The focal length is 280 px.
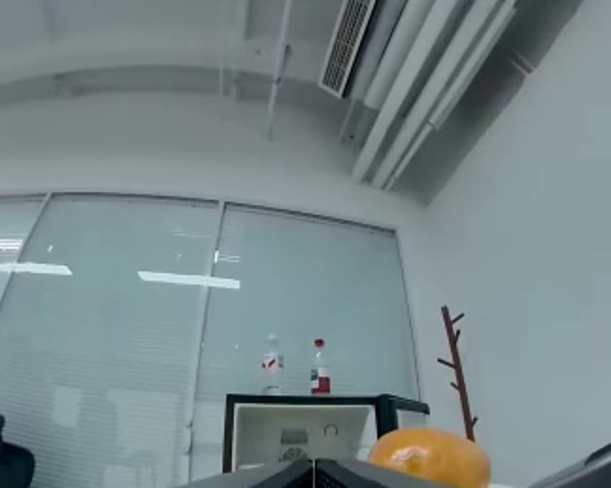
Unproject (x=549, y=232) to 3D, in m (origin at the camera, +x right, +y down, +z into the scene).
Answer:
(1.020, -0.105, 1.005)

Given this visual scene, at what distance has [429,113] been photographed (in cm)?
157.5

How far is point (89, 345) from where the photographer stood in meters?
1.032

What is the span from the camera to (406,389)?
1.211 metres

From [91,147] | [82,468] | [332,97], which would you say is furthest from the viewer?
[332,97]

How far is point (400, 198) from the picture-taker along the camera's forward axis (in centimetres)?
201.4

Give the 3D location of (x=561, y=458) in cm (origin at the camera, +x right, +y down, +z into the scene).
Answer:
(97.1, 72.7, 62.7)

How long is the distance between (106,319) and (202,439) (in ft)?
2.303

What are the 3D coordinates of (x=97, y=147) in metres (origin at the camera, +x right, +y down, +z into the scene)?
(-1.403, -0.728, 1.754)

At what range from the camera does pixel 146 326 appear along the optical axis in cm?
114.0

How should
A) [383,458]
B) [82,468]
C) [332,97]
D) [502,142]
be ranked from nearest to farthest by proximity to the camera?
[383,458], [82,468], [502,142], [332,97]

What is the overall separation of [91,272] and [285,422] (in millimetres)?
1197

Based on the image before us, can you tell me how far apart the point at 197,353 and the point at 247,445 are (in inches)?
20.77

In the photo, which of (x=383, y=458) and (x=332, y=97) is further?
(x=332, y=97)

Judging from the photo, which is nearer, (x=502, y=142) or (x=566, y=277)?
(x=566, y=277)

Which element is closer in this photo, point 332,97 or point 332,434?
point 332,434

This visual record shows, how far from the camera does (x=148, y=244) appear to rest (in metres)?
1.395

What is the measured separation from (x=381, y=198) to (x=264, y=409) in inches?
64.89

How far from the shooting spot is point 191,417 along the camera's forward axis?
944 millimetres

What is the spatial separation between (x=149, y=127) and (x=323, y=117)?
4.380ft

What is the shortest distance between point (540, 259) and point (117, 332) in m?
1.878

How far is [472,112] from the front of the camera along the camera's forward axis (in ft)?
5.357

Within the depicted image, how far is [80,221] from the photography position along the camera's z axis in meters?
1.398
